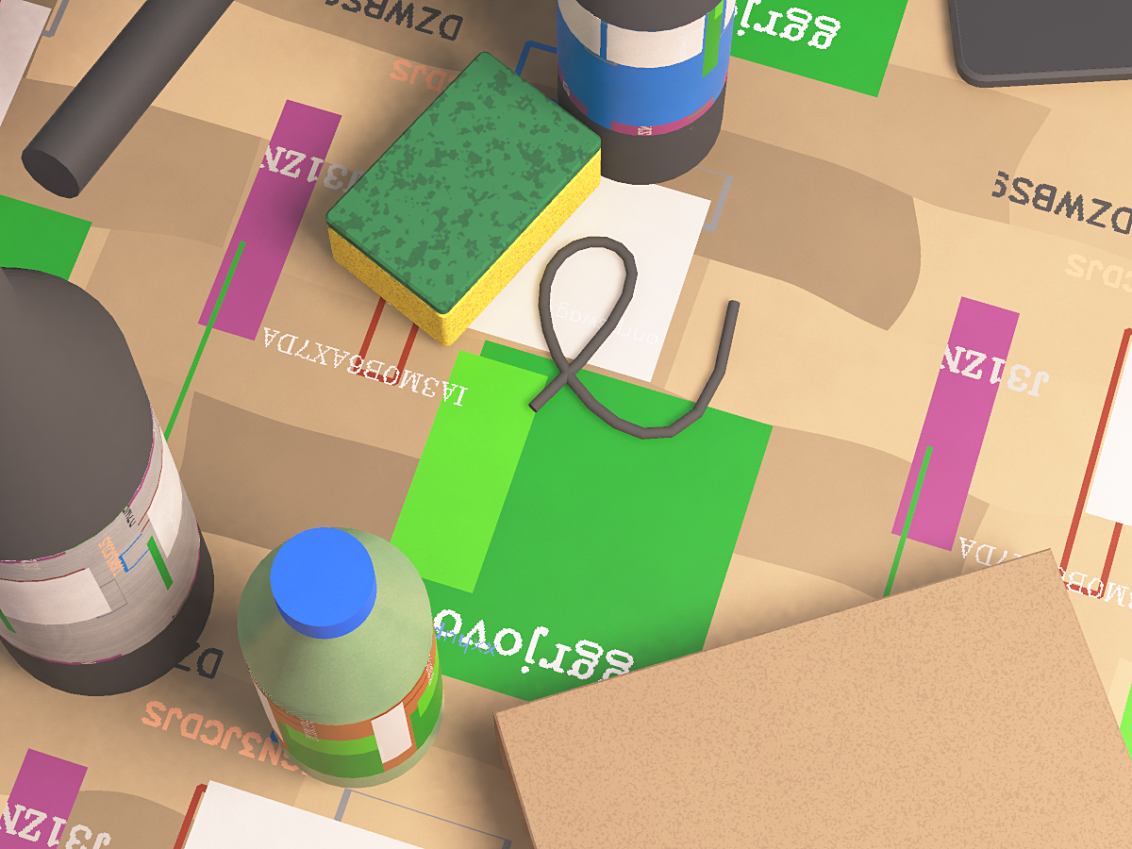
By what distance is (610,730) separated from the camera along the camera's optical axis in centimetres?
90.8

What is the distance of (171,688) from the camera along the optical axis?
37.40 inches

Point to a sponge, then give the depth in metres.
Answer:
[464, 197], 0.973 metres

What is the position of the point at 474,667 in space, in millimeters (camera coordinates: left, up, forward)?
(31, -82, 952)

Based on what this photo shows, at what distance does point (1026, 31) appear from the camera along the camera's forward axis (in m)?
1.027

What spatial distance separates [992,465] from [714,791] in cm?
16.3

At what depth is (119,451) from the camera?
785 mm

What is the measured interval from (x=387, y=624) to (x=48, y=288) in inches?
5.77

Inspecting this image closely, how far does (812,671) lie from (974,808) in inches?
2.67

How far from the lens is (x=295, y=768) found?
37.02 inches

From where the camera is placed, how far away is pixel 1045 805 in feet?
2.952

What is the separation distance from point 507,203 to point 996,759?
0.826ft

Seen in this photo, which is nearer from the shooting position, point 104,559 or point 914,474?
point 104,559

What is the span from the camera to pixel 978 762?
0.904 metres

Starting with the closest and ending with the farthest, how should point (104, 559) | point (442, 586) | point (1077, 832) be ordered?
point (104, 559), point (1077, 832), point (442, 586)

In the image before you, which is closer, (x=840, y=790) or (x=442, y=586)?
(x=840, y=790)

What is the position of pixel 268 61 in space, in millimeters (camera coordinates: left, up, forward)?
(109, 133, 1032)

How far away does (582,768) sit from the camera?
904mm
